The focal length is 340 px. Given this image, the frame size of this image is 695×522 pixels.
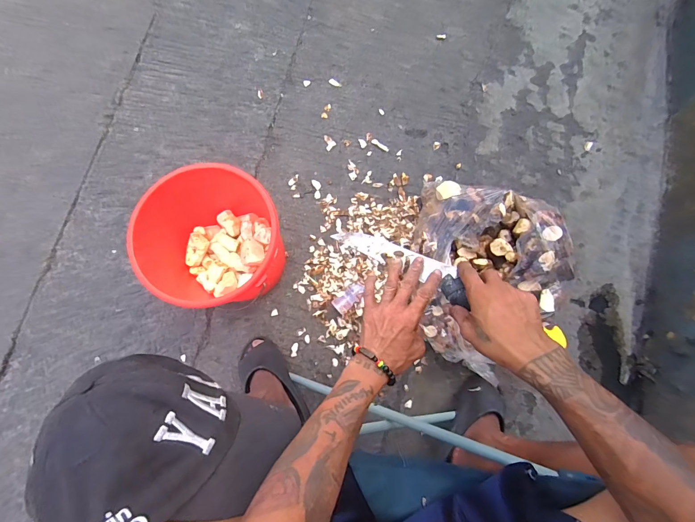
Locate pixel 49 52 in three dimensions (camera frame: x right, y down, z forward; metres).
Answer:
(-0.831, -0.581, 0.948)

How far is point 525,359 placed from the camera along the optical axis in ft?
1.100

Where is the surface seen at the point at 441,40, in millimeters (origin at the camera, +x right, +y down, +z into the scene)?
(262, -615, 948)

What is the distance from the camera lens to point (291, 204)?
0.886 metres

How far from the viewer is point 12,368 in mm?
818

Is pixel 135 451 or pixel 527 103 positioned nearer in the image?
pixel 135 451

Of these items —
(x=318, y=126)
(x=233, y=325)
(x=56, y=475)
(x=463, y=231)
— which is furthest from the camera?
(x=318, y=126)

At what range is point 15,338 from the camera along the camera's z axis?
0.826 meters

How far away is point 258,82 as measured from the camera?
0.935 metres

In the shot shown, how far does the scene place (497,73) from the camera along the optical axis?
0.926 m

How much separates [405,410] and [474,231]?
43.8cm

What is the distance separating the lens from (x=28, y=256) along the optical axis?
0.855 meters

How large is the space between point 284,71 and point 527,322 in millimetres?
902

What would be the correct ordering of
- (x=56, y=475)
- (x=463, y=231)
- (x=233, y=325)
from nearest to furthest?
(x=56, y=475)
(x=463, y=231)
(x=233, y=325)

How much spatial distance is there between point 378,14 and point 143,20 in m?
0.659

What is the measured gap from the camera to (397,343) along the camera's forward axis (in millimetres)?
427

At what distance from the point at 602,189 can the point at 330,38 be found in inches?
33.44

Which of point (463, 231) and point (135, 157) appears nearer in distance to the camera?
point (463, 231)

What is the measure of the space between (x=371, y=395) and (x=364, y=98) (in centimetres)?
80.8

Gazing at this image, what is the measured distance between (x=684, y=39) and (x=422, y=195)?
805 millimetres

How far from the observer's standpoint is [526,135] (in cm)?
90.6

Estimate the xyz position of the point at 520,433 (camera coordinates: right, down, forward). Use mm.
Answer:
(406, 403, 795)

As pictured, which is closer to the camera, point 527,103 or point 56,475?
point 56,475
